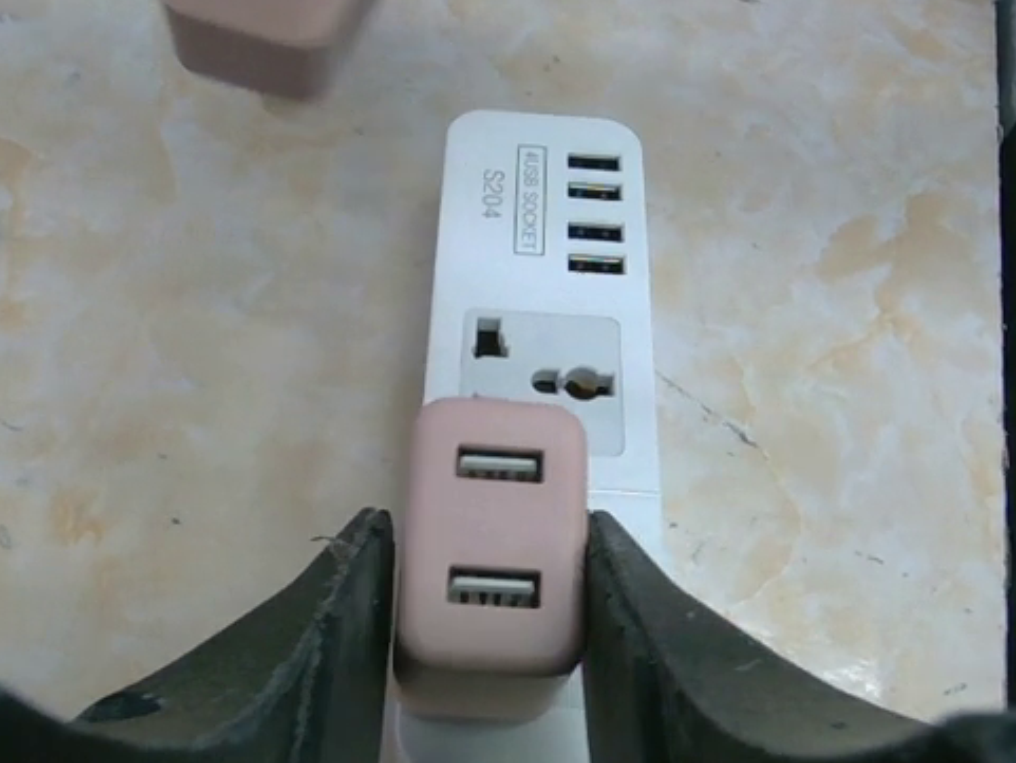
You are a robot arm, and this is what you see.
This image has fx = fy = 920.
Before I go further, how long is the plug seen at (491, 630)? Use cm. A rough figure will do. Answer: about 5 centimeters
Which of the plug seen at (491, 630) and the white power strip seen at (539, 282) is at the greater distance from the camera? Answer: the white power strip
Is the plug seen at (491, 630)'s width under 5.1 centimeters? Answer: yep
